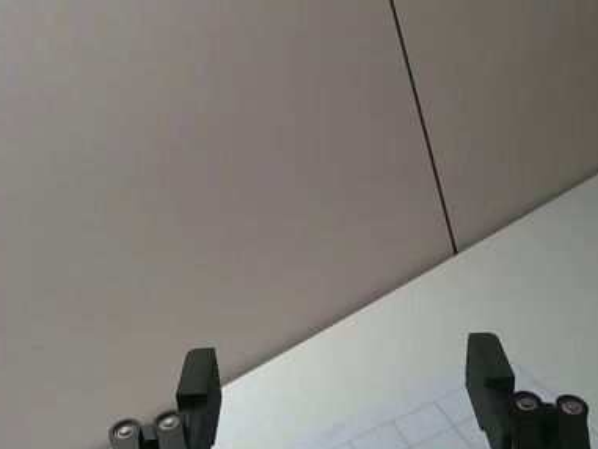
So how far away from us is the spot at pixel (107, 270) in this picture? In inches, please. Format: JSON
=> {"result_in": 22.3}
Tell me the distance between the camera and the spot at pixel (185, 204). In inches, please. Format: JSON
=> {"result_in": 23.1}
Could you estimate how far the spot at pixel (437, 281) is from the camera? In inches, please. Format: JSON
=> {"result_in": 25.8}
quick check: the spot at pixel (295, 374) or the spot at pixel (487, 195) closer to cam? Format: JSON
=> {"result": "spot at pixel (295, 374)"}
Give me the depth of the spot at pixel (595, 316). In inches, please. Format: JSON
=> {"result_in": 20.3}
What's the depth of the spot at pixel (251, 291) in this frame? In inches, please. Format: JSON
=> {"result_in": 25.2}
